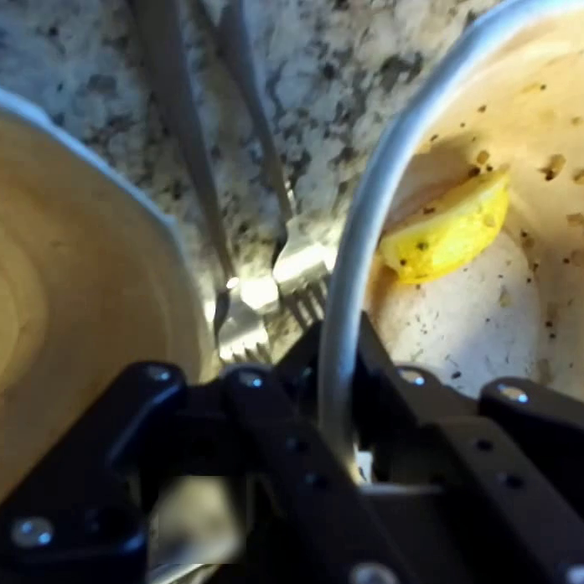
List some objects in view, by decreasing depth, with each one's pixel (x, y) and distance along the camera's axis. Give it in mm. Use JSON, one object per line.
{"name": "silver metal fork", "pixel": [241, 333], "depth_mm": 293}
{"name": "silver metal fork", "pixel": [302, 268], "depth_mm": 290}

